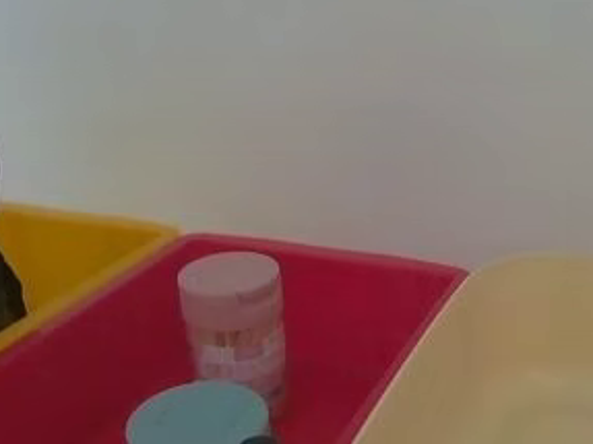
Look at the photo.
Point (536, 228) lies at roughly 49 cm from the camera.
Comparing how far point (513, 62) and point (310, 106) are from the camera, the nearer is point (513, 62).
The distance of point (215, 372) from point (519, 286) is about 16 cm.
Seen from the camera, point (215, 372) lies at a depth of 40 cm.
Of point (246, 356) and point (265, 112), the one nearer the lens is point (246, 356).
